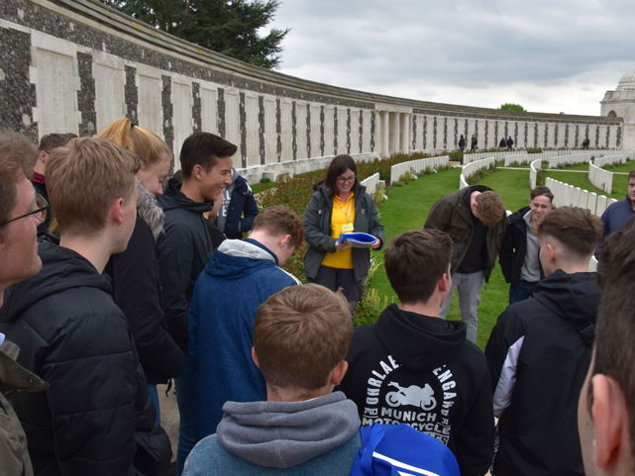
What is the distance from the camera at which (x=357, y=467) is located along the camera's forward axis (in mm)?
1485

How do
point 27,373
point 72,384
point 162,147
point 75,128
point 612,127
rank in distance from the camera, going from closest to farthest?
point 27,373
point 72,384
point 162,147
point 75,128
point 612,127

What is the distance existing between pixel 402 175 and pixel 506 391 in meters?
23.6

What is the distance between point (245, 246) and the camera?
284 centimetres

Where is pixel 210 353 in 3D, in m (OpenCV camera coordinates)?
(-0.55, 0.60, 2.83)

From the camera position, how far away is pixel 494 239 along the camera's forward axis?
540cm

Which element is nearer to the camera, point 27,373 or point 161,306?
point 27,373

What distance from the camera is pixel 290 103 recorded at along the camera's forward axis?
2796 cm

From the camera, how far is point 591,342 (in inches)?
99.4

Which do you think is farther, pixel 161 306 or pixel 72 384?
pixel 161 306

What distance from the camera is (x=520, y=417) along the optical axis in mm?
2640

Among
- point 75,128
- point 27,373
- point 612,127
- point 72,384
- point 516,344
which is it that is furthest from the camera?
point 612,127

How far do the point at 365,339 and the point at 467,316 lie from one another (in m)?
3.42

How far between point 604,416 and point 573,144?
73.5 meters

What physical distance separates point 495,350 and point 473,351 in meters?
0.40

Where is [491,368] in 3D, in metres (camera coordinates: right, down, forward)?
(0.86, 0.65, 2.73)

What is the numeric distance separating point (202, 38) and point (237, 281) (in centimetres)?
3231

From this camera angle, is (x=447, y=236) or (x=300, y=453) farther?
(x=447, y=236)

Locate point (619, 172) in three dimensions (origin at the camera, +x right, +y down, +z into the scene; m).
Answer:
(19.76, -4.27, 36.42)

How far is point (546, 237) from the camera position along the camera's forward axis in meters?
3.05

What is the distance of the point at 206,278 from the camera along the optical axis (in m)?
2.87

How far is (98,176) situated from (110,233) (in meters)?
0.23

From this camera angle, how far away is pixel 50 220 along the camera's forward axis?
3.41 metres
